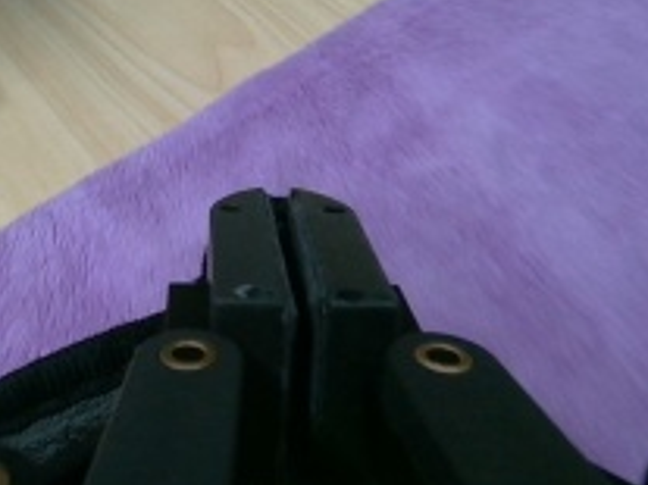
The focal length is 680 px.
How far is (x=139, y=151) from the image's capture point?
0.648 feet

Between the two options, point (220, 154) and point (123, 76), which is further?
point (123, 76)

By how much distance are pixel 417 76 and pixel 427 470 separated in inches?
6.39

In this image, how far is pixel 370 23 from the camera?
215mm

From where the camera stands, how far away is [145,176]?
0.630 feet

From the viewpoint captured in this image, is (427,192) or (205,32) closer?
(427,192)

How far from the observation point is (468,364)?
0.075 m

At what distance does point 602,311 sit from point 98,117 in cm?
15.9

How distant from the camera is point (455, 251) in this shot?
0.595 ft

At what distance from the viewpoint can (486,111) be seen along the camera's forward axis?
20.3cm

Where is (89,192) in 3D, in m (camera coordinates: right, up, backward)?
(-0.068, 0.014, -0.190)

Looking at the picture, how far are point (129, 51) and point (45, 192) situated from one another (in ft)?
0.216

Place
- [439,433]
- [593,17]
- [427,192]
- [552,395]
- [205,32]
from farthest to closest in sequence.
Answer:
[205,32] > [593,17] > [427,192] > [552,395] > [439,433]

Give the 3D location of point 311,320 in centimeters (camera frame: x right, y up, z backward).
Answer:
(-0.2, -0.9, -8.3)

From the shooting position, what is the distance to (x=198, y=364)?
0.071 metres

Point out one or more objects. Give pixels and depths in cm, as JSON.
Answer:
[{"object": "purple cloth", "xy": [514, 179], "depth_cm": 19.1}]

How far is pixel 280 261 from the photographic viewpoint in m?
0.090

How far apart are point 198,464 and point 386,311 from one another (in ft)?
0.104
